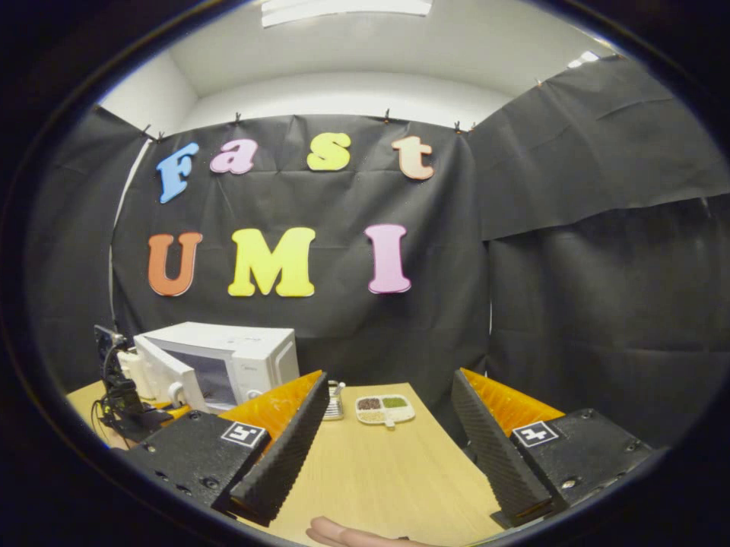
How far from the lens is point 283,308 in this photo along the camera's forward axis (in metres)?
0.889

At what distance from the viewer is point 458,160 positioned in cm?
99.0

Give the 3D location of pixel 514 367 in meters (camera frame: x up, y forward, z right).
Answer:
(-0.395, 0.710, 0.546)

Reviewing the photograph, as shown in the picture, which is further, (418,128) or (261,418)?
(418,128)

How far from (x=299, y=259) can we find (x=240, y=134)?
0.846 m

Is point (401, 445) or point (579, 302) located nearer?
point (401, 445)

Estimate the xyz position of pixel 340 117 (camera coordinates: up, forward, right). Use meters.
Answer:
(0.907, 1.000, -0.144)

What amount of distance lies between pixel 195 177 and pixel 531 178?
141.8 cm

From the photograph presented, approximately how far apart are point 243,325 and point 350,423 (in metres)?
0.599

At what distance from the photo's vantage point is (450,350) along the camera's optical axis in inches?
35.33

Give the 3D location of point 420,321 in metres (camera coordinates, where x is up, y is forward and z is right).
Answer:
(-0.215, 0.913, 0.217)

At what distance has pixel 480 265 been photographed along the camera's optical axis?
0.924m

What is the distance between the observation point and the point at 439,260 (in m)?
0.941

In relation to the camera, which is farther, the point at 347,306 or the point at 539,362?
the point at 347,306

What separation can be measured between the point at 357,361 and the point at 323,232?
0.588 m

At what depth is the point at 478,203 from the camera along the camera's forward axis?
0.950 metres

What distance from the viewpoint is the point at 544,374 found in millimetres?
575

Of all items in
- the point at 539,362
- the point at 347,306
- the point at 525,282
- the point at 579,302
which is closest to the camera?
the point at 579,302

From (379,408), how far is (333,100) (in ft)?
5.487

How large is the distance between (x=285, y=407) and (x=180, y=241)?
3.534 ft

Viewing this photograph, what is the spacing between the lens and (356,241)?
3.086 ft

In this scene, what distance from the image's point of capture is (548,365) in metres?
0.568

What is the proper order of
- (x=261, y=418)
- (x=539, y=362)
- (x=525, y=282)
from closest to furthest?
(x=261, y=418) → (x=539, y=362) → (x=525, y=282)
